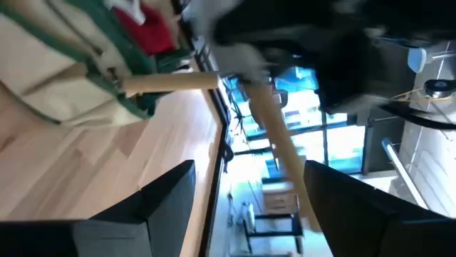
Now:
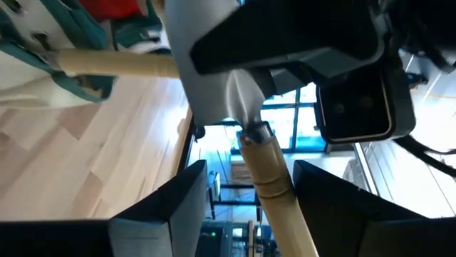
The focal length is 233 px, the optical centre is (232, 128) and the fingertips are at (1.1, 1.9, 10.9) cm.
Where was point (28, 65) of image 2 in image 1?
[102, 90]
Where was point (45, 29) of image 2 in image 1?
[114, 64]
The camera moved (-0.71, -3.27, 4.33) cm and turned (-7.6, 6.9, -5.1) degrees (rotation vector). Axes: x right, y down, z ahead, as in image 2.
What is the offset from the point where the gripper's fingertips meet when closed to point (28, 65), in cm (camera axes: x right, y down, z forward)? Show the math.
Same point in image 1: (102, 90)
Lens distortion: small
Without the rotation = (102, 90) rotated by (7.6, -6.9, 5.1) degrees = (63, 39)
Disparity in x = 63 - 28 = 35 px
Pixels from centre = 63 - 232 = -169 px
Depth = (focal length * move right - pixels from centre * move ahead) / disparity = (233 * (-0.71) - (-169) * 4.33) / 35 = (-165.43 - (-731.77)) / 35 = 566.34 / 35 = 16.2 cm
Right of the camera ≈ -14.5 cm
Down from the camera ≈ -4.4 cm
Offset = (right, down, depth) - fingertips = (-14.5, -4.4, 16.2) - (1.1, 1.9, 10.9) = (-15.6, -6.3, 5.3) cm
Would the fingertips close on that exact spot? no
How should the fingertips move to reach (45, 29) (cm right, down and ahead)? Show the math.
Same point in image 1: (114, 64)
Lens distortion: small
Without the rotation = (114, 64) rotated by (7.6, -6.9, 5.1) degrees = (77, 10)
Disparity in x = 77 - 45 = 32 px
Pixels from centre = 77 - 232 = -155 px
Depth = (focal length * move right - pixels from centre * move ahead) / disparity = (233 * (-0.71) - (-155) * 4.33) / 32 = (-165.43 - (-671.15)) / 32 = 505.72 / 32 = 15.8 cm
Right of the camera ≈ -12.9 cm
Down from the camera ≈ -6.8 cm
Offset = (right, down, depth) - fingertips = (-12.9, -6.8, 15.8) - (1.1, 1.9, 10.9) = (-14.0, -8.7, 4.9) cm
Would the fingertips close on that exact spot? no
